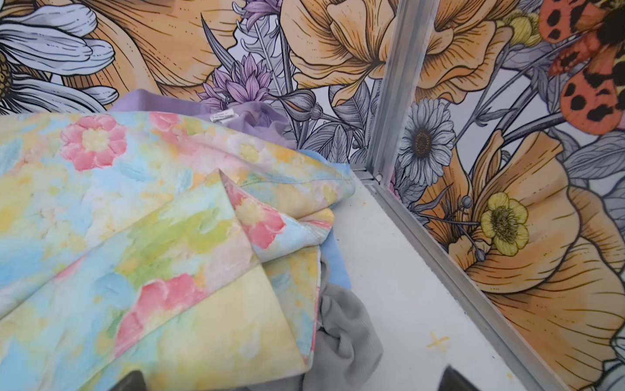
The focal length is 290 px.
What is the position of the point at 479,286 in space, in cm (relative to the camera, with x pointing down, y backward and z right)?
(10.8, -37.5, 20.7)

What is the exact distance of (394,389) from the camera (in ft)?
0.697

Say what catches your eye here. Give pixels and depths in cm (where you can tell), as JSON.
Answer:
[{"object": "lilac cloth", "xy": [172, 105]}, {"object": "pastel yellow floral cloth", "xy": [63, 236], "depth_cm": 18.0}]

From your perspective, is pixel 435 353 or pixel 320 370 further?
pixel 435 353

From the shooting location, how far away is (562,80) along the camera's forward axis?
0.285 metres

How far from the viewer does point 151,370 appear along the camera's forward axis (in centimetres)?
11.3

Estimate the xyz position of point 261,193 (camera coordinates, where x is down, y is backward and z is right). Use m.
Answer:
(0.000, -0.238, -0.043)

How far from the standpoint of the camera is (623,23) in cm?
24.7

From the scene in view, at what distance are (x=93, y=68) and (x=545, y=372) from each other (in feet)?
1.958

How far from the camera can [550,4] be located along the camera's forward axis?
0.965 ft

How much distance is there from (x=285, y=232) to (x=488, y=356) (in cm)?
20.3

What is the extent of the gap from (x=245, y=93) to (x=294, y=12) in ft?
0.390

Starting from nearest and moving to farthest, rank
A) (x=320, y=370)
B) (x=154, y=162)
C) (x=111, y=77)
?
(x=320, y=370) < (x=154, y=162) < (x=111, y=77)

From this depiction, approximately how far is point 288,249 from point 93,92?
372 mm

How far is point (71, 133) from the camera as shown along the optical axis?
21.5 cm

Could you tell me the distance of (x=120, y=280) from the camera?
0.435 ft

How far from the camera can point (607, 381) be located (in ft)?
0.837

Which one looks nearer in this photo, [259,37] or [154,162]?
[154,162]
